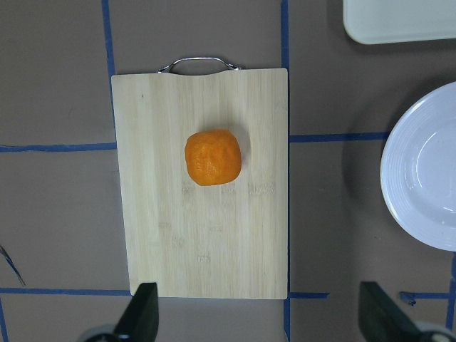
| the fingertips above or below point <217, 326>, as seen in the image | above |
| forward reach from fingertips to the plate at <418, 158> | 288 millimetres |
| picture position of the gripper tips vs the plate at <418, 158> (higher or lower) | lower |
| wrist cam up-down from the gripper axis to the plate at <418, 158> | up: 44 millimetres |
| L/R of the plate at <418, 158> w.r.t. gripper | right |
